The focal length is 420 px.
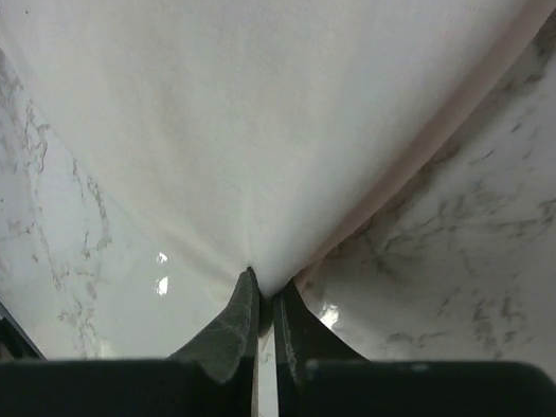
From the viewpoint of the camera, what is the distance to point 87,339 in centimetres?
31.8

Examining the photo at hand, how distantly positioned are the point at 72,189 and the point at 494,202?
0.776 feet

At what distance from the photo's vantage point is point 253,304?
0.368ft

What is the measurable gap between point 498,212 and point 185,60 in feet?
0.372

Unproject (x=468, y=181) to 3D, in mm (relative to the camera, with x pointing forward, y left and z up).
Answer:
(107, -49, 7)

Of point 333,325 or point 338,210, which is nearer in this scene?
point 338,210

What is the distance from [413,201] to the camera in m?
0.117

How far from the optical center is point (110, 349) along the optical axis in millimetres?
292

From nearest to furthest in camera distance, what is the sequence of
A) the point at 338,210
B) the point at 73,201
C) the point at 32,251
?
the point at 338,210 → the point at 73,201 → the point at 32,251

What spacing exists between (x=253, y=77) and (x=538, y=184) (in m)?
0.086

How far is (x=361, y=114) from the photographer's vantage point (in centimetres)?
11.3

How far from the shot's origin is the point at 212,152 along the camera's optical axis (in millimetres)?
155

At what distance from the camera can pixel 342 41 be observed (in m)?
0.113

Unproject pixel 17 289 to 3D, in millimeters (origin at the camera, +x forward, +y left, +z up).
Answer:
(403, 259, -81)

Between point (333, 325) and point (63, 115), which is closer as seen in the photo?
point (333, 325)

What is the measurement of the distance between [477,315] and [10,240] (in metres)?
0.393

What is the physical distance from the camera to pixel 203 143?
0.156 meters

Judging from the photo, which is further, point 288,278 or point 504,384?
point 288,278

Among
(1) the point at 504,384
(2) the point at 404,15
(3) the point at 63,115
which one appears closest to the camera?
(1) the point at 504,384

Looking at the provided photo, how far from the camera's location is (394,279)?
0.422ft

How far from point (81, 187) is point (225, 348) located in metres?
0.201

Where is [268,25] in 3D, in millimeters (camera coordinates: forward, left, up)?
(124, 3, 54)

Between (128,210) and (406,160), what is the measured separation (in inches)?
5.75
